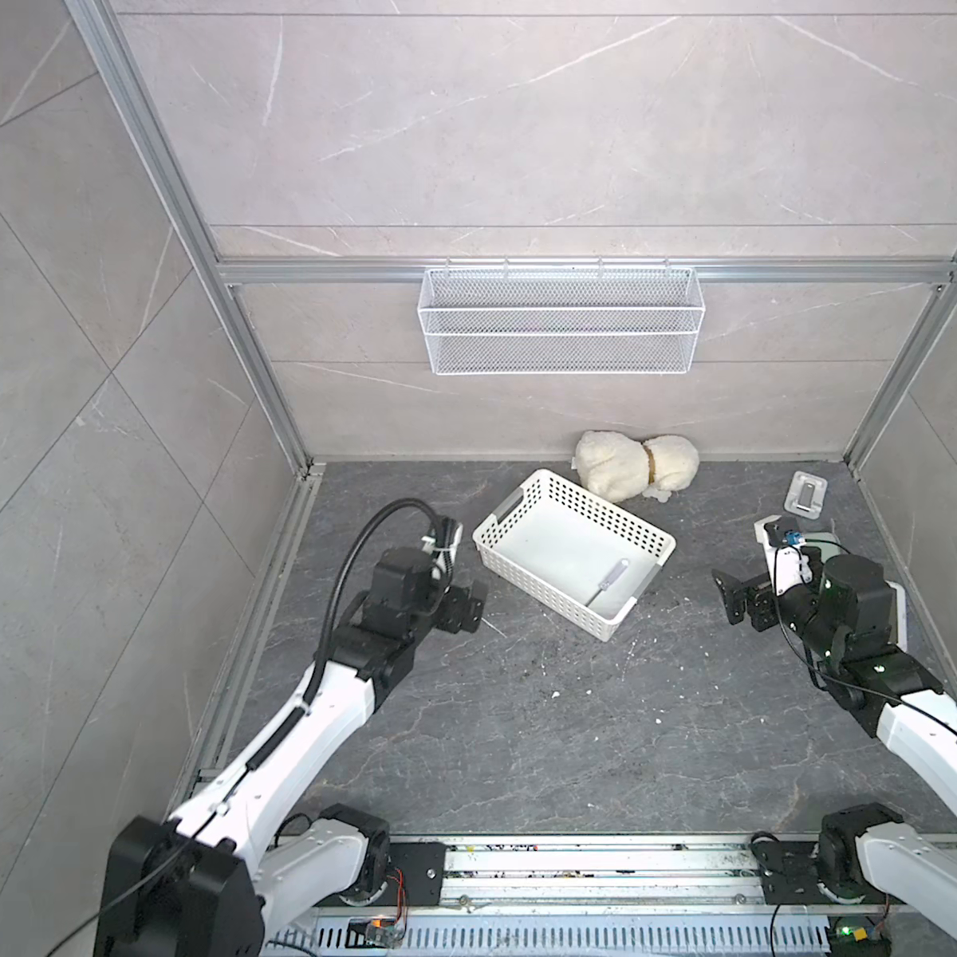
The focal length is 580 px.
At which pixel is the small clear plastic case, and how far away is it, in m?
(807, 490), 1.162 m
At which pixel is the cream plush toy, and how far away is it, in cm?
(616, 466), 108.8 cm
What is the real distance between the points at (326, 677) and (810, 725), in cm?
71.0
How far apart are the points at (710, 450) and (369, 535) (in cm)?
88.0
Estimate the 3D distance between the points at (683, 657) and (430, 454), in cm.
68.0
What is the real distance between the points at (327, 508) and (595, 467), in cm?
53.9
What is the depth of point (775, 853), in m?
0.764
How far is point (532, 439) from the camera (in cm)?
123.0
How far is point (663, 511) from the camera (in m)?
1.149
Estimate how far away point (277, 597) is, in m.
1.036
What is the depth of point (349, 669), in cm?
55.8
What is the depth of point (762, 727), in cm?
87.9
